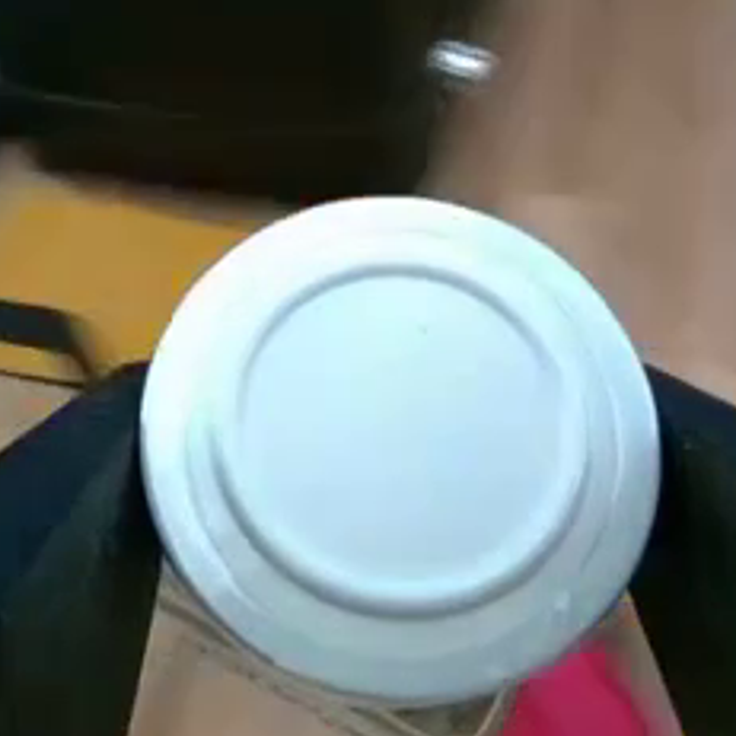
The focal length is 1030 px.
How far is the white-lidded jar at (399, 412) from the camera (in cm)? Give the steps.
Real size ~ 4.5 cm
Endpoints: (399, 199), (399, 705)
Size in the image = 705 - 199 = 506 px
Distance = focal length * real size / size in the image = 1030 * 4.5 / 506 = 9.2 cm
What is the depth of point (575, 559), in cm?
8.8
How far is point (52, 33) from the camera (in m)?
0.453
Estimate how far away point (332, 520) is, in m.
0.087
